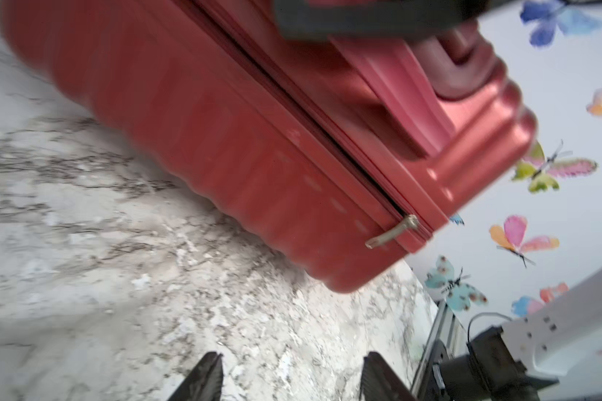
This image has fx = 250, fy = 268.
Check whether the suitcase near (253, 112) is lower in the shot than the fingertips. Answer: No
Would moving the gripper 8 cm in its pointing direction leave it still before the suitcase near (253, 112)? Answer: Yes
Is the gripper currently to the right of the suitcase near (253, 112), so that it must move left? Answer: Yes
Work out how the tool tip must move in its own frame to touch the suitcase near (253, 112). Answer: Left: 2.4 cm, up: 7.5 cm, forward: 11.6 cm
